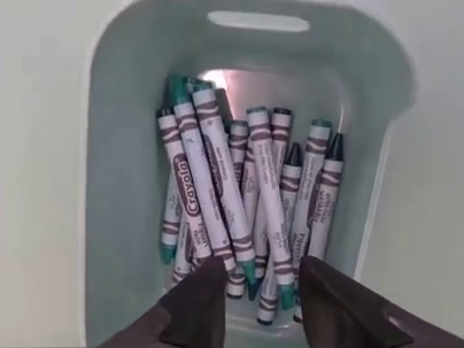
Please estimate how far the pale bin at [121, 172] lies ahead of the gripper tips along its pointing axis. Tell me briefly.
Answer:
Roughly 0.043 m ahead of the tips.
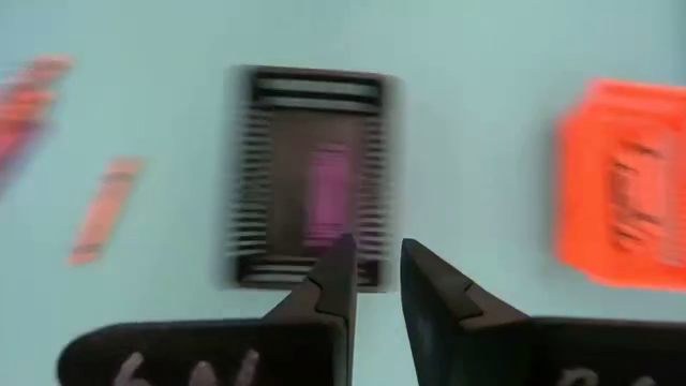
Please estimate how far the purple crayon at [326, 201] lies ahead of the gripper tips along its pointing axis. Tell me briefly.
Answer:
Roughly 0.160 m ahead of the tips.
